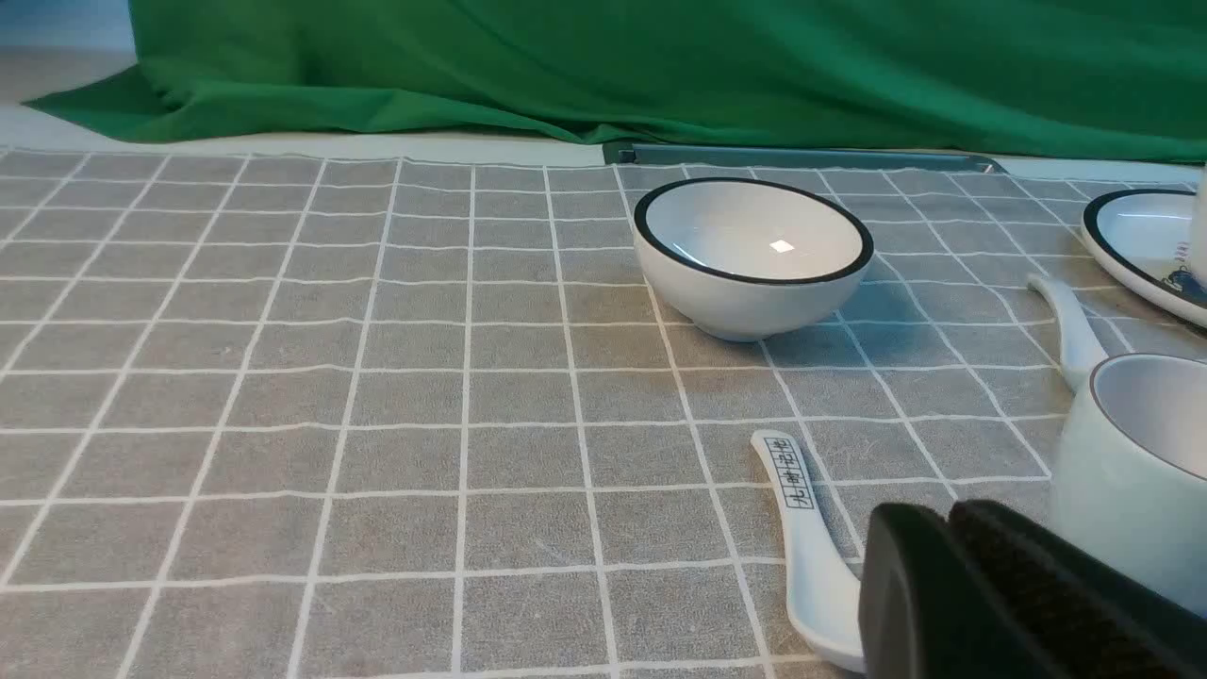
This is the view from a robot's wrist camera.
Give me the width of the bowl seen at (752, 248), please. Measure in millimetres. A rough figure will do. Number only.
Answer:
106
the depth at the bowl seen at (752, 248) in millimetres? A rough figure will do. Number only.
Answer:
447
